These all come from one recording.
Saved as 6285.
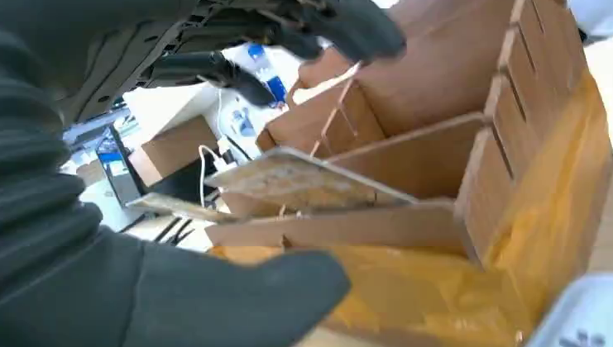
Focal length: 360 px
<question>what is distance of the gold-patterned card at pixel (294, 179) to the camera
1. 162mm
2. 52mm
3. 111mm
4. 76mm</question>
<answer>3. 111mm</answer>
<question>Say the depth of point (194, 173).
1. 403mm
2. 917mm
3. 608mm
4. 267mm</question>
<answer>2. 917mm</answer>
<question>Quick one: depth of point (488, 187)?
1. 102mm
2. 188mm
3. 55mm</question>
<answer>1. 102mm</answer>
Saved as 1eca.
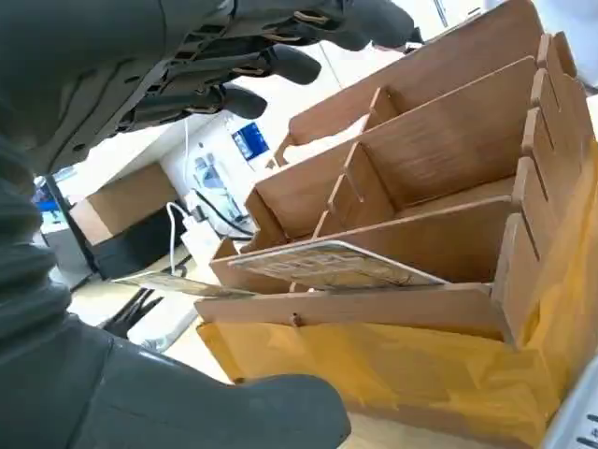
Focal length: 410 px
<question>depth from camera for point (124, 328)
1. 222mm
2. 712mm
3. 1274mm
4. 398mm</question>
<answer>4. 398mm</answer>
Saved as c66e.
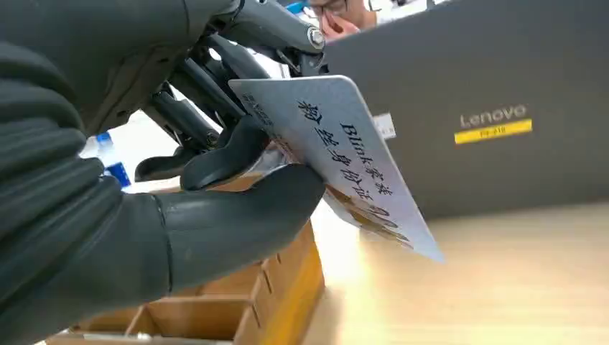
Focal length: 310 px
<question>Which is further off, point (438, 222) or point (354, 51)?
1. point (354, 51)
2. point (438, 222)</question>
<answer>2. point (438, 222)</answer>
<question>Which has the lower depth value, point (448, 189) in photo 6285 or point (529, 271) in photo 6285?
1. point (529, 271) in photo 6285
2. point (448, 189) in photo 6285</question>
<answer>1. point (529, 271) in photo 6285</answer>
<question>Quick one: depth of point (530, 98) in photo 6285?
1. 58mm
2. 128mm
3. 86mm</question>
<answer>2. 128mm</answer>
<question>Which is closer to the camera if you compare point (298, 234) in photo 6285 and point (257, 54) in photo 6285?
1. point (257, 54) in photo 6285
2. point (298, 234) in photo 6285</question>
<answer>2. point (298, 234) in photo 6285</answer>
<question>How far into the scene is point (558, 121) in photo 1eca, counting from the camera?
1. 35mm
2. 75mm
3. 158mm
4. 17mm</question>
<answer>3. 158mm</answer>
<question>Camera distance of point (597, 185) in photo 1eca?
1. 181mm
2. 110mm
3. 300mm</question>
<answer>1. 181mm</answer>
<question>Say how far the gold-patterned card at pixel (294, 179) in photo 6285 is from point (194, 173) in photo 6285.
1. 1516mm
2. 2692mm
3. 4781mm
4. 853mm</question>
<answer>4. 853mm</answer>
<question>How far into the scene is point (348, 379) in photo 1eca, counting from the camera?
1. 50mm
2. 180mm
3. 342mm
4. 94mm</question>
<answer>2. 180mm</answer>
